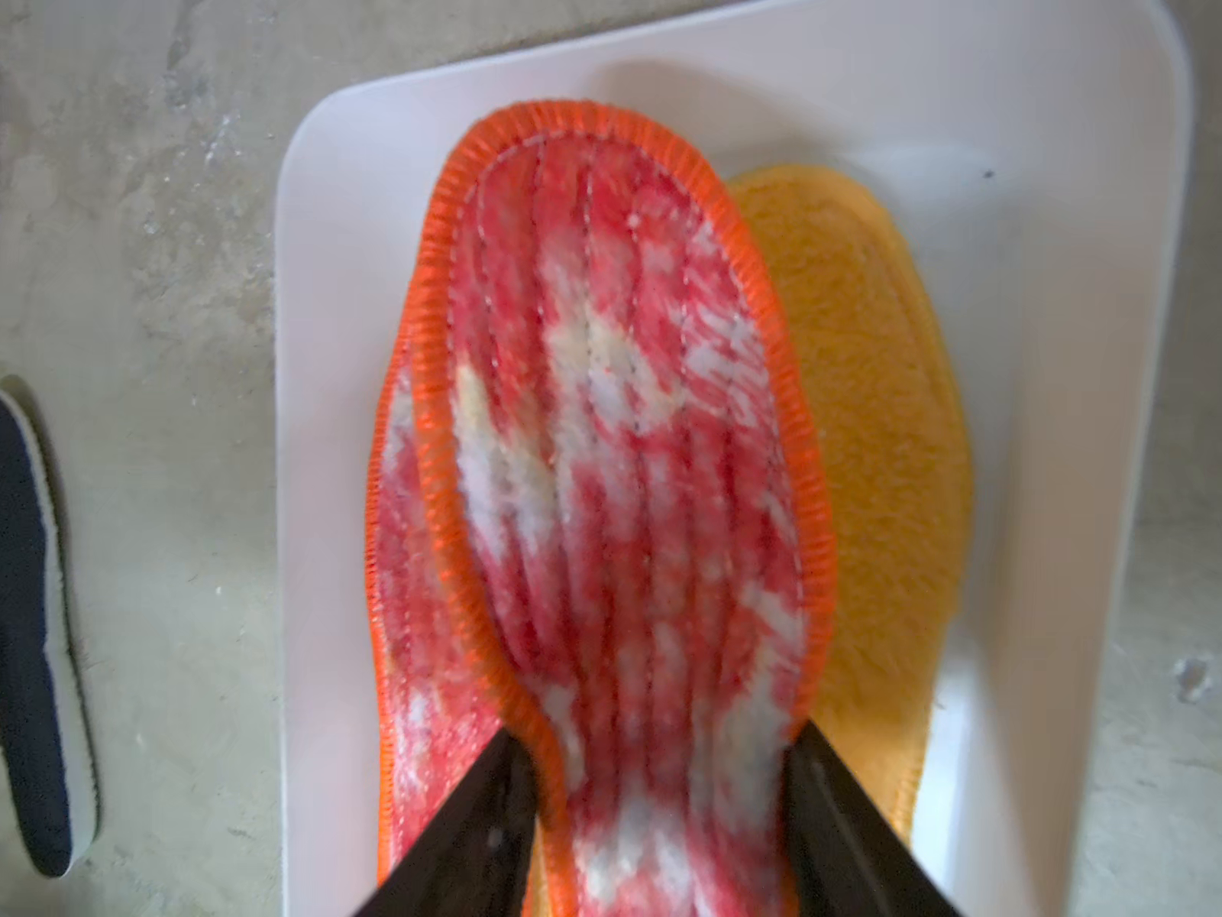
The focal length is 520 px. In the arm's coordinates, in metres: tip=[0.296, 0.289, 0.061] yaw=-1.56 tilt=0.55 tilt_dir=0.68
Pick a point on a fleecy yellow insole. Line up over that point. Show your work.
Fleecy yellow insole: at (874, 396)
Spot straight below the gripper: (655, 750)
Error right in the image ≈ 0.038 m
Error up in the image ≈ 0.063 m
Image right, in the arm's axes = (cos(yaw), sin(yaw)) = (cos(-1.56), sin(-1.56)) = (0.011, -1.000)
Image up, in the arm's axes = (-sin(yaw), cos(yaw)) = (1.000, 0.011)
Move = error right * image right + error up * image up = 0.038 * (0.011, -1.000) + 0.063 * (1.000, 0.011) = (0.063, -0.037) m
Goal = tip + move = (0.296, 0.289) + (0.063, -0.037) = (0.359, 0.252) m
Length of the move = sqrt(0.063^2 + (-0.037)^2) = 0.073 m
Lined up already (within 0.02 m)? 0.073 >= 0.02, so no
